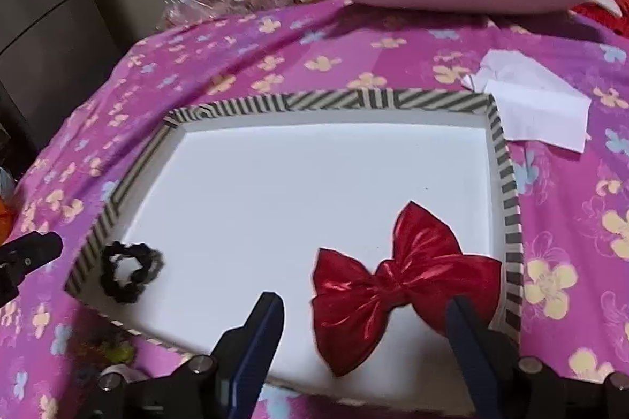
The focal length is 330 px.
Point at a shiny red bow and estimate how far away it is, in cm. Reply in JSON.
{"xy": [428, 270], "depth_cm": 17.0}
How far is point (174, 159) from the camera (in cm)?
31.0
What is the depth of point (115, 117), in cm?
43.6
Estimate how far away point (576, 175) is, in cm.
21.5
